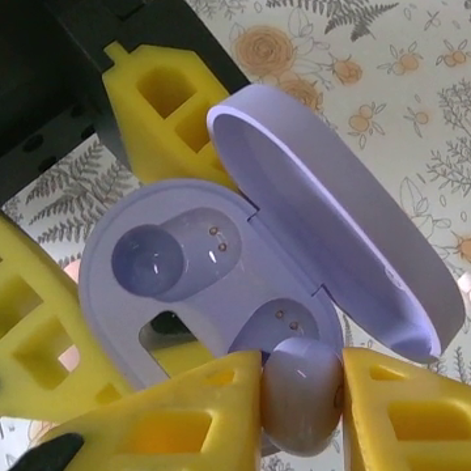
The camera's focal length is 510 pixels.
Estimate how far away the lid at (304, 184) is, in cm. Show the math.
Physical size ≈ 5.3 cm
Endpoints: (227, 98), (447, 344)
Size in pixels = √((447 − 227)² + (344 − 98)²) = 330 px
Distance from the camera = focal length × physical size / size in pixels = 510 × 5.3 / 330 = 8.2 cm
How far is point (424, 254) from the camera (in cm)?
7.6
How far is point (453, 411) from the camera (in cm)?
7.1
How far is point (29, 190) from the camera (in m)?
0.293
